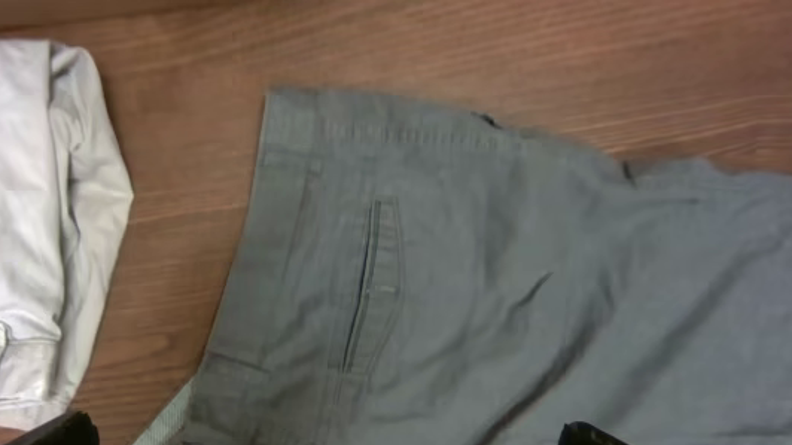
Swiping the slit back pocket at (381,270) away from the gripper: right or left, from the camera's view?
right
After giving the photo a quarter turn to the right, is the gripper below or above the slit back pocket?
above
